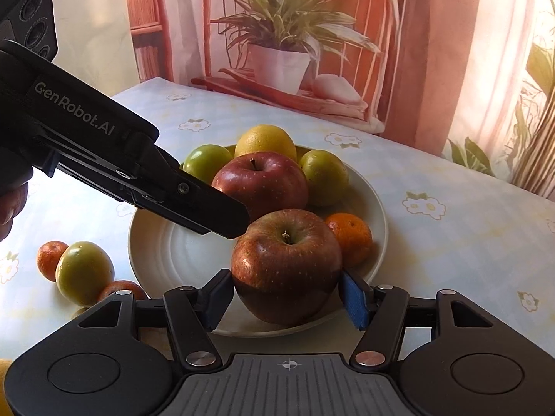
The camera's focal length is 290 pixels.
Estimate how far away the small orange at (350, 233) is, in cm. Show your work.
Physical size ≈ 3.8 cm
Endpoints: (342, 212), (363, 264)
Size in the image = √((363 - 342)² + (264 - 212)²) = 56 px
Distance from the camera = focal length · physical size / size in the image = 290 · 3.8 / 56 = 19.7 cm
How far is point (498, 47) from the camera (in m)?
0.278
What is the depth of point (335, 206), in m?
0.236
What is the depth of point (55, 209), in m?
0.249
